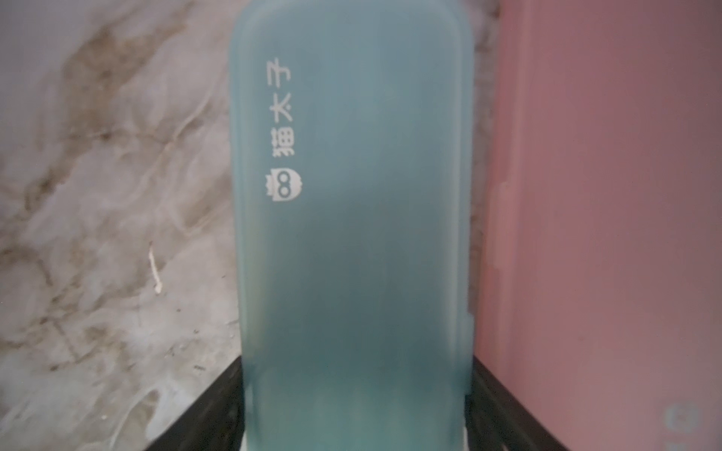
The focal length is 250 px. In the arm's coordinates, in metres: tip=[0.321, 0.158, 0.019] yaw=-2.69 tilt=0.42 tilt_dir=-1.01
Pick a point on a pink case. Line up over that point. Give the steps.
Pink case: at (620, 83)
Where the gripper would land: (358, 361)
Gap right in the picture ≈ 0.091 m
Gap up in the picture ≈ 0.097 m
Picture right, in the arm's axes = (cos(yaw), sin(yaw)) = (cos(-2.69), sin(-2.69)) = (-0.900, -0.436)
Picture up, in the arm's axes = (-sin(yaw), cos(yaw)) = (0.436, -0.900)
Move = gap right × picture right + gap up × picture up = 0.091 × (-0.900, -0.436) + 0.097 × (0.436, -0.900) = (-0.040, -0.127) m
New position = tip + move = (0.321, 0.158) + (-0.040, -0.127) = (0.281, 0.031) m
Distance to move = √((-0.040)² + (-0.127)²) = 0.133 m
Lined up to begin with (within 0.02 m)? 0.133 ≥ 0.02, so no
